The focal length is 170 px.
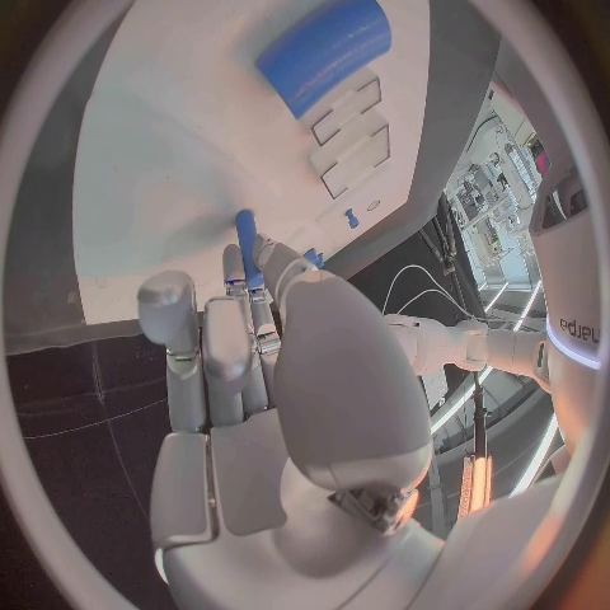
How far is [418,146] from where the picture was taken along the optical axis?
0.496 feet

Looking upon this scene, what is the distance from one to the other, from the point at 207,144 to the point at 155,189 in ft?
0.127

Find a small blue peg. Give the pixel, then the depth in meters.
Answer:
(248, 249), 0.126 meters

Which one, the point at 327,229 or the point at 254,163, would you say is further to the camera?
the point at 327,229

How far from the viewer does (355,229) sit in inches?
11.66

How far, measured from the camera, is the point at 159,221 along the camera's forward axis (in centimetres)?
9.2

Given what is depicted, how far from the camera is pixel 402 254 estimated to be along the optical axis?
663 mm

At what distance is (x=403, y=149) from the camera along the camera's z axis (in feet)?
0.490

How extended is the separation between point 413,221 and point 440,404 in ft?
3.732

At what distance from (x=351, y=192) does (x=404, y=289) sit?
2.079 feet

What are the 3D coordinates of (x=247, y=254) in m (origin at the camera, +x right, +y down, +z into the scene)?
(-0.040, -0.030, 0.126)

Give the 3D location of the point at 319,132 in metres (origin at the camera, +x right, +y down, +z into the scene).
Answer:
(0.014, -0.094, 0.095)

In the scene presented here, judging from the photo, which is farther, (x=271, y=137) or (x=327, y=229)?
(x=327, y=229)

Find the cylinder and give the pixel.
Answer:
(325, 54)

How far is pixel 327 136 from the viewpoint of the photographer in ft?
0.325

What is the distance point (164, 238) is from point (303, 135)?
123 millimetres

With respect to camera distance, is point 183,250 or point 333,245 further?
point 333,245

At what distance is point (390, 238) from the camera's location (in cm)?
48.7

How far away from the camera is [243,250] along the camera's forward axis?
0.127 meters
